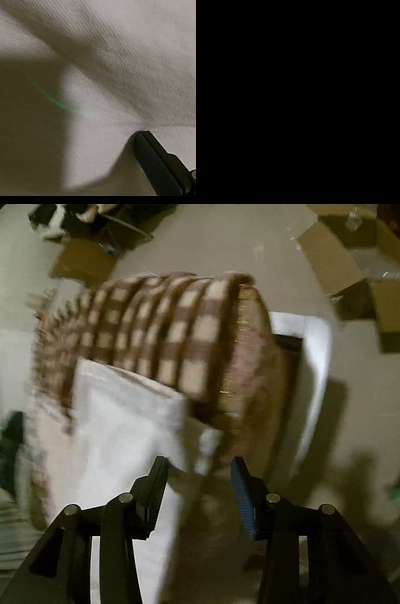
Find the distance between pixel [53, 141] and the camera.

Somewhere near 3.7 inches.

depth from camera for pixel [2, 26]

Approximately 3.3 inches.

Report the depth value at pixel [69, 84].

Around 3.8 inches.

